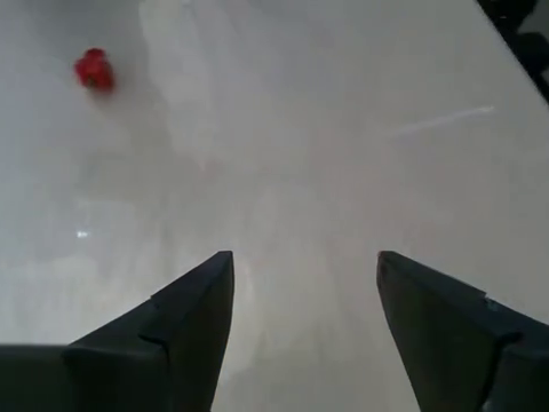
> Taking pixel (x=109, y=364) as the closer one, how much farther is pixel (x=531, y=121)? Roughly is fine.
0.22 m
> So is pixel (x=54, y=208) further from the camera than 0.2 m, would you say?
yes
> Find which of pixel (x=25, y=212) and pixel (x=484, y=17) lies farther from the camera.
pixel (x=484, y=17)
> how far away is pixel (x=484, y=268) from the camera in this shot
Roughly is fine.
0.22 m
